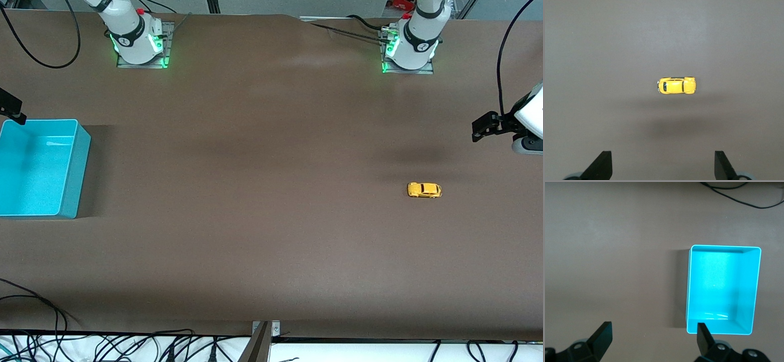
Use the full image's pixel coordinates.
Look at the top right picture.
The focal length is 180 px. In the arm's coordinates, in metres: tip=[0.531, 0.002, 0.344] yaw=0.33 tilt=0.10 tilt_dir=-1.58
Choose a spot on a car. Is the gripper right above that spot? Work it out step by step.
Car: at (676, 85)
Spot straight below the gripper: (675, 89)
Error right in the picture ≈ 0.007 m
Error up in the picture ≈ 0.010 m
Picture right, in the arm's axes = (cos(yaw), sin(yaw)) = (cos(0.33), sin(0.33)) = (0.946, 0.324)
Picture up, in the arm's axes = (-sin(yaw), cos(yaw)) = (-0.324, 0.946)
Move = error right · picture right + error up · picture up = 0.007 · (0.946, 0.324) + 0.010 · (-0.324, 0.946) = (0.003, 0.012) m
Goal = tip + move = (0.531, 0.002) + (0.003, 0.012) = (0.534, 0.014) m
Length of the move = √(0.003² + 0.012²) = 0.012 m
Lined up (within 0.02 m)? 0.012 < 0.02, so yes
